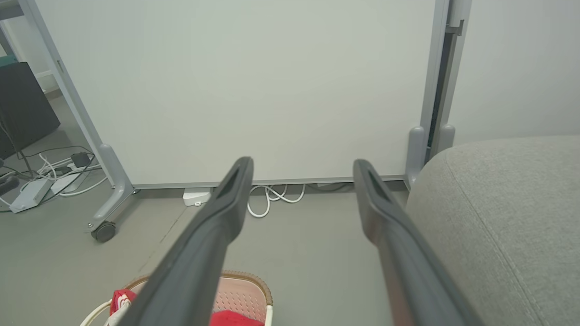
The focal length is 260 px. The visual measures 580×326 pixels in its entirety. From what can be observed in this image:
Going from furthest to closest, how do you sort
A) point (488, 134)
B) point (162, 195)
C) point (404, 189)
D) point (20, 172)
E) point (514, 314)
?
1. point (20, 172)
2. point (162, 195)
3. point (404, 189)
4. point (488, 134)
5. point (514, 314)

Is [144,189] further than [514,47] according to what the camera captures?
Yes

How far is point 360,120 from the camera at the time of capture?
2.244ft

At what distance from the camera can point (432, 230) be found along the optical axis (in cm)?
34.7

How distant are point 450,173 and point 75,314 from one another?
2.852 ft

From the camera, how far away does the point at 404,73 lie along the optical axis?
0.60 meters

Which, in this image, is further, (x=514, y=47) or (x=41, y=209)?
(x=41, y=209)

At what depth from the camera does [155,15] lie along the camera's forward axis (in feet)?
1.98

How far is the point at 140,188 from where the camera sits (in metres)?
0.94

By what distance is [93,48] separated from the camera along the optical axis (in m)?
0.67

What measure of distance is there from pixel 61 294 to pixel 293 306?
613 millimetres

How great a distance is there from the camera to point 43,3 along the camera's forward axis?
61.9 cm

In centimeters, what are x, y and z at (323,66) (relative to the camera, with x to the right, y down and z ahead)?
(8.1, -24.1, 61.8)

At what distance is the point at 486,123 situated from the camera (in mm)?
641

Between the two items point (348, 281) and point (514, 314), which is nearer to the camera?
point (514, 314)

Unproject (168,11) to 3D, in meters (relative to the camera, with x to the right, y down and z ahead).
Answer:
(-0.289, -0.359, 0.595)

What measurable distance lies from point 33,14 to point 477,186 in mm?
1044

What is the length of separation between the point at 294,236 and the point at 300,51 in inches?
19.56

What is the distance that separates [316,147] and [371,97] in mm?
210

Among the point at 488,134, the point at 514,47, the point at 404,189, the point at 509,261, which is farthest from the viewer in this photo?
the point at 404,189

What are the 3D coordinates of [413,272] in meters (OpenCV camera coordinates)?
(0.030, 0.026, 0.060)

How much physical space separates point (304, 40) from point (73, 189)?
116.0 cm

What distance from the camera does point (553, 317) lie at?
0.18m
